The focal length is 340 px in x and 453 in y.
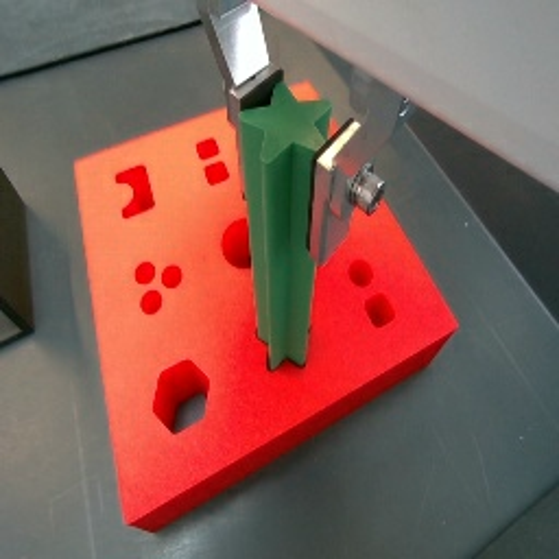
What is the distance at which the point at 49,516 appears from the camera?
0.749 feet

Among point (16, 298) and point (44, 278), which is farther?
point (44, 278)

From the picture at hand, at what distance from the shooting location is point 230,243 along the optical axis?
279mm

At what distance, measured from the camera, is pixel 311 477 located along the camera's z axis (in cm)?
24.1

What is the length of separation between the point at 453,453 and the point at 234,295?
0.599 feet

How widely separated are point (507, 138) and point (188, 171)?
0.259 metres

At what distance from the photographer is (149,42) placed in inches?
17.87

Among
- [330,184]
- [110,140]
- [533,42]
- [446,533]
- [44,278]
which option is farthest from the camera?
[110,140]

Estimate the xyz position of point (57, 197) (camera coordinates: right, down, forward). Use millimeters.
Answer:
(-218, -62, 342)

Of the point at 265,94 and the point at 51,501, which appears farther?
the point at 51,501

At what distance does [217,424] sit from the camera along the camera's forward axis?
0.676 ft

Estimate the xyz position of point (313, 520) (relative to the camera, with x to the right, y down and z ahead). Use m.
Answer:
(0.027, 0.123, 0.230)

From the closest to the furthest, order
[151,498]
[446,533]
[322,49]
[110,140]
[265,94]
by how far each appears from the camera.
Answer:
[265,94], [151,498], [446,533], [110,140], [322,49]

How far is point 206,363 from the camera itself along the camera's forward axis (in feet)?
0.727

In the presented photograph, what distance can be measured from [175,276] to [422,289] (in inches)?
7.19

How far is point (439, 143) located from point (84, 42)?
1.463ft

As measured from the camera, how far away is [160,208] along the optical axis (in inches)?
10.77

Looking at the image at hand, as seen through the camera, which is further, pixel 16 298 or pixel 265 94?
pixel 16 298

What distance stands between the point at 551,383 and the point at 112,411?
1.081 ft

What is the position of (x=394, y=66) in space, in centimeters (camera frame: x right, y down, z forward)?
(2.6, -3.4, 7.2)

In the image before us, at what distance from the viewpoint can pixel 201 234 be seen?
0.865 ft

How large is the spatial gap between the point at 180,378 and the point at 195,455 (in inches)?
1.88

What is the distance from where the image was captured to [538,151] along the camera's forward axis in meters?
0.063
